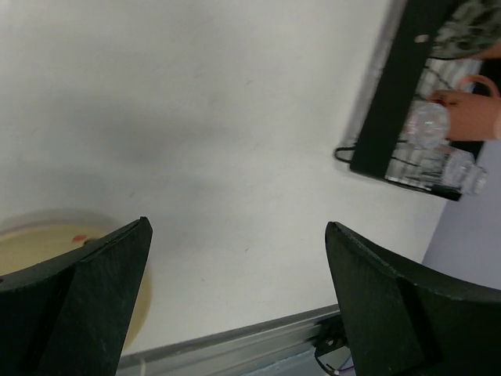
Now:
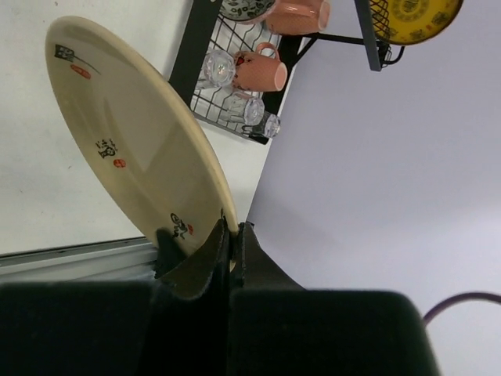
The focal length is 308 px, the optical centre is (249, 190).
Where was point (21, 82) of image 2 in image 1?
[211, 172]
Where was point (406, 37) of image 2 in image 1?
out of view
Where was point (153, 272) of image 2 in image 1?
[314, 348]
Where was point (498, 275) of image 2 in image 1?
out of view
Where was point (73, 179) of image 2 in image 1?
[248, 262]
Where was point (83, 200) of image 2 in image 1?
[256, 282]
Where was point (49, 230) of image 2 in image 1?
[224, 315]
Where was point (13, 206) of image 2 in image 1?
[195, 295]
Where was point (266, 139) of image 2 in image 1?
[459, 195]
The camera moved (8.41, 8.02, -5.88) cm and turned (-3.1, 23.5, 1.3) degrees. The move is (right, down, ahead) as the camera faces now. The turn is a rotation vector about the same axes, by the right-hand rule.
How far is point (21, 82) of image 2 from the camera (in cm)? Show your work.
Match in image 1: (211, 172)
Lens distortion: small
Without the rotation = (211, 172) rotated by (3.1, -23.5, -1.3) degrees = (66, 154)
Parallax in y = 154 - 82 = 72 px
Pixels from centre = 154 - 190 = -36 px
Depth = (focal length · move down - pixels from centre · move ahead) / parallax = (308 · 8.02 - (-36) · (-5.88)) / 72 = (2470.16 - 211.68) / 72 = 2258.48 / 72 = 31.4 cm
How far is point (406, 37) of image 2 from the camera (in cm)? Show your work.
Match in image 1: out of view, so can't triangulate
Estimated depth ≈ 50.7 cm
